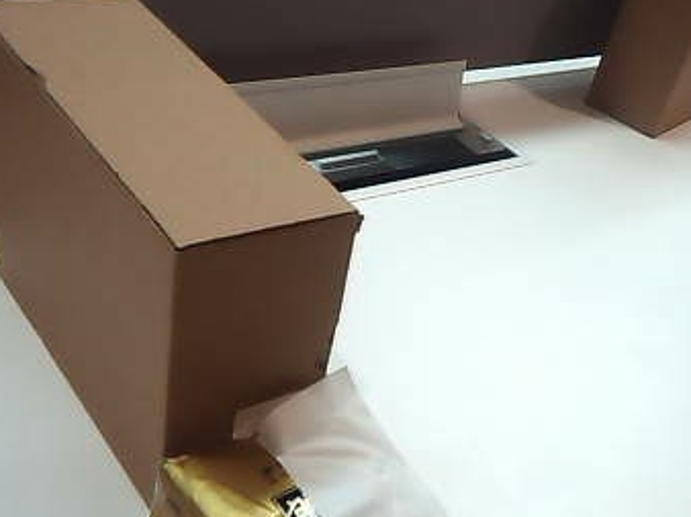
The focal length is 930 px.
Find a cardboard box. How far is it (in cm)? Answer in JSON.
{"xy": [168, 244], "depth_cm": 36.9}
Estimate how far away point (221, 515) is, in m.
0.409
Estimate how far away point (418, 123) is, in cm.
92.0
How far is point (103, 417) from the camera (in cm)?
49.8
